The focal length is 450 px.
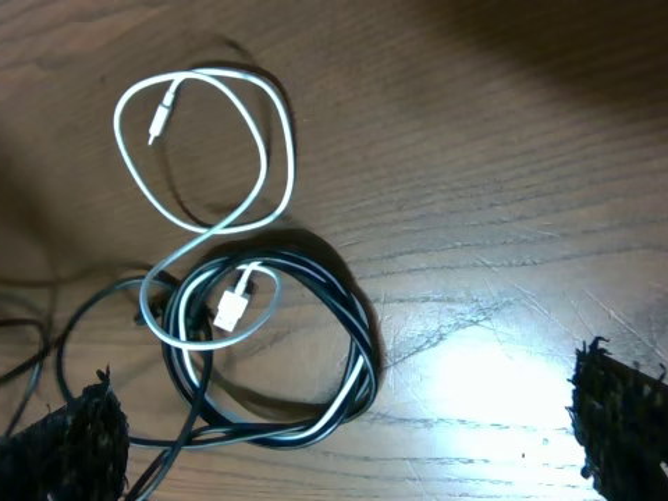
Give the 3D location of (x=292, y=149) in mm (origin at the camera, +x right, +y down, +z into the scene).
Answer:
(-20, -49, 220)

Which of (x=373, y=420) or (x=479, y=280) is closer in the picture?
(x=479, y=280)

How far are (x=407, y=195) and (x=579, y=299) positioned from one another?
84 millimetres

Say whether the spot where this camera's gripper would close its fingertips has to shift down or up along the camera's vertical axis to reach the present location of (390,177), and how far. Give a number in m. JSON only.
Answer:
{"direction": "up", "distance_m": 0.068}

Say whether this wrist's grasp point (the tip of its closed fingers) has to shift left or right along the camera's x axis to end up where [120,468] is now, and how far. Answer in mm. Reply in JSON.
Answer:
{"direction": "left", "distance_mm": 45}

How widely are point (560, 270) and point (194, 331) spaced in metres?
0.191

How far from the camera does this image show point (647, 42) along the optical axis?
159mm

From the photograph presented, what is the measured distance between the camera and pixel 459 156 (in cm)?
19.2

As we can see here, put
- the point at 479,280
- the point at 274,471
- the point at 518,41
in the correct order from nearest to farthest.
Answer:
the point at 518,41 < the point at 479,280 < the point at 274,471

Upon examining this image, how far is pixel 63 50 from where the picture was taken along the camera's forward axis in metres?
0.263

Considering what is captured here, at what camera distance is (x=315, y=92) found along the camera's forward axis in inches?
8.27

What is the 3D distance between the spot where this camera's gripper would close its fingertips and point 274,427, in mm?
175

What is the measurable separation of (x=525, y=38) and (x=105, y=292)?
0.276 meters

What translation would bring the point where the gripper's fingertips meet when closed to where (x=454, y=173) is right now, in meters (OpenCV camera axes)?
(0.052, -0.068, 0.100)

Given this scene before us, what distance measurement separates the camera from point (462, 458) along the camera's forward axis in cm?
22.2

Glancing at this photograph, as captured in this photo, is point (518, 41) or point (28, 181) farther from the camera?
point (28, 181)

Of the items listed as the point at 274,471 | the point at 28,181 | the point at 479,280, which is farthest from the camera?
the point at 28,181

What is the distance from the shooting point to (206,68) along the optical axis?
0.742 ft

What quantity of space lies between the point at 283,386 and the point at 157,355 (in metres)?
0.090

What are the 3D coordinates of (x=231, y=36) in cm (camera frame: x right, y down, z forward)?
(-5.0, -10.5, 22.0)

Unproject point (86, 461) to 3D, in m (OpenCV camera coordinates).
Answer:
(-0.046, 0.039, 0.083)

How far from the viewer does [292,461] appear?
264mm

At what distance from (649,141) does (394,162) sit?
0.318 ft

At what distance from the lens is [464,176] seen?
0.634 feet

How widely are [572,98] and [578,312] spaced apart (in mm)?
86

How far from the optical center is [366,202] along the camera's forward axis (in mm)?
212
